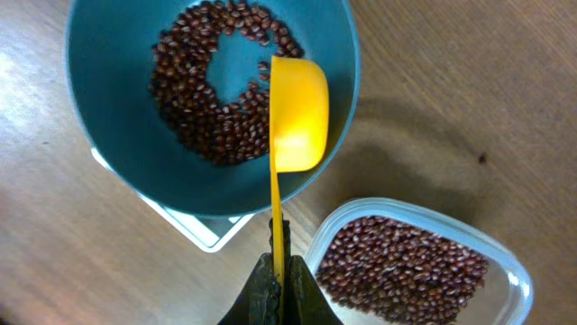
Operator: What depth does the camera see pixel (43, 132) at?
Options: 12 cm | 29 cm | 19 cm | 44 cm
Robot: 29 cm
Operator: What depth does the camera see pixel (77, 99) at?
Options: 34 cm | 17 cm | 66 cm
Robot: 17 cm
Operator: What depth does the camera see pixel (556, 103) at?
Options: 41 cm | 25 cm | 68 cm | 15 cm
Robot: 25 cm
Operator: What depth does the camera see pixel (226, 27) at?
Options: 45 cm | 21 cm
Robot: 21 cm
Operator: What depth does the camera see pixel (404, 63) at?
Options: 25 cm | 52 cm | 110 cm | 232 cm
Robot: 25 cm
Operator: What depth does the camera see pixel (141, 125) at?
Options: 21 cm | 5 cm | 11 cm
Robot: 21 cm
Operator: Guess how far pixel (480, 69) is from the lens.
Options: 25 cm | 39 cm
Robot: 25 cm
